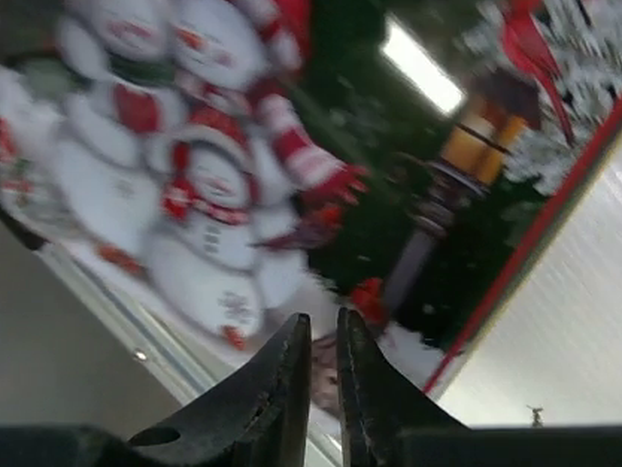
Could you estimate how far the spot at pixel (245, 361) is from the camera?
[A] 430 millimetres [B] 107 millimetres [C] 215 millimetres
B
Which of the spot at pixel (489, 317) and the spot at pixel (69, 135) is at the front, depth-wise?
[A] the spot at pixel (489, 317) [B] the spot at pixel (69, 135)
A
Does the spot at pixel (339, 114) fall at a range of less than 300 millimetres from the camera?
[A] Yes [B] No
A
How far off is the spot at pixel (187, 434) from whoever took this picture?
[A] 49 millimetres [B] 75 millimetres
B
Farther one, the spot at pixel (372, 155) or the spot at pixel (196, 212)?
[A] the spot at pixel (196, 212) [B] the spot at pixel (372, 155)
A
